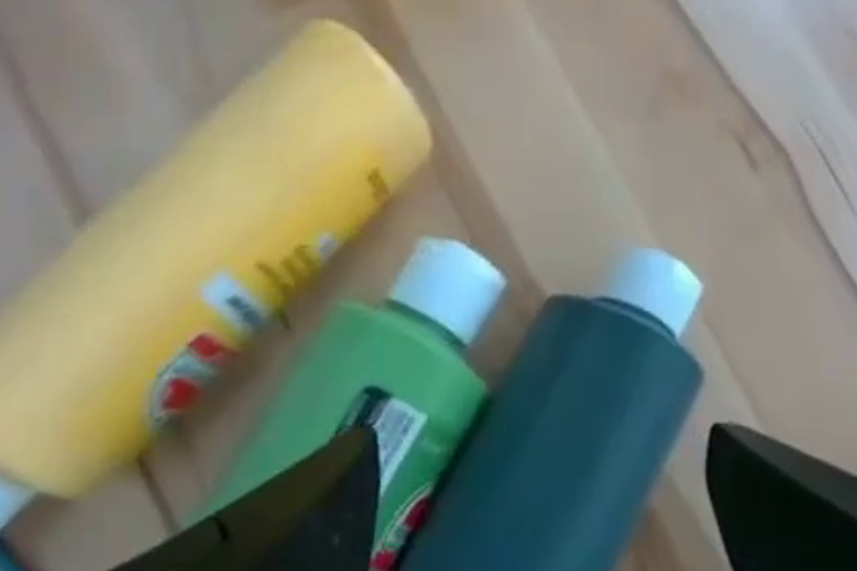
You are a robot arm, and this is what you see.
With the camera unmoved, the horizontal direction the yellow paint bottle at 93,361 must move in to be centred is right.
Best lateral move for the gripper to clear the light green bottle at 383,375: right.
